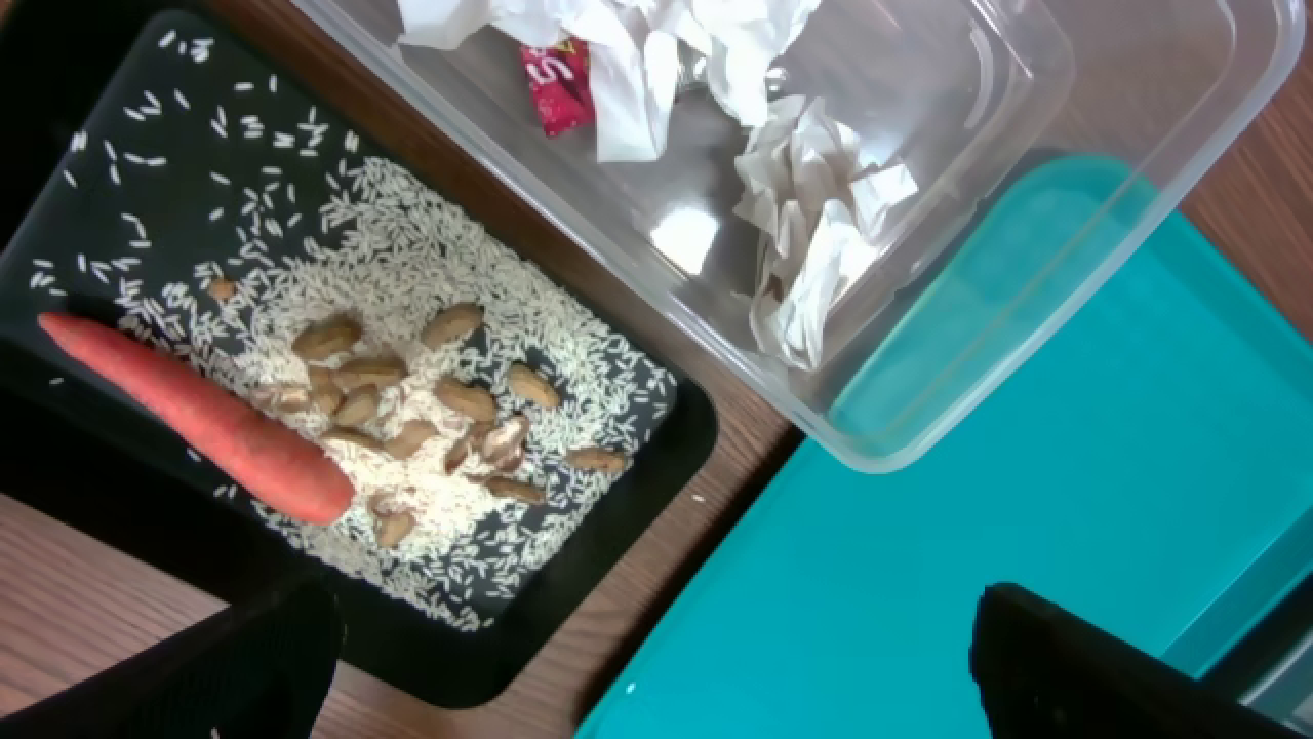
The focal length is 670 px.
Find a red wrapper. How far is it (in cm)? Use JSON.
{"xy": [554, 83], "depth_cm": 22.7}
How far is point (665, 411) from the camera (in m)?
0.308
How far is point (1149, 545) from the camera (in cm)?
37.2
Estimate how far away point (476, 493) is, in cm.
30.4
